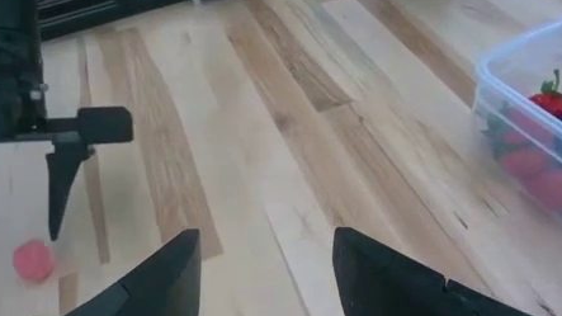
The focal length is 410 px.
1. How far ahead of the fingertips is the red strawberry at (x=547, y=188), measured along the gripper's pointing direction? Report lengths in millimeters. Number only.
180
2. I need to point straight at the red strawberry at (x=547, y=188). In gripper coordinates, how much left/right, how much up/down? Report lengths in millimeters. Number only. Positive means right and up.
+222, -60
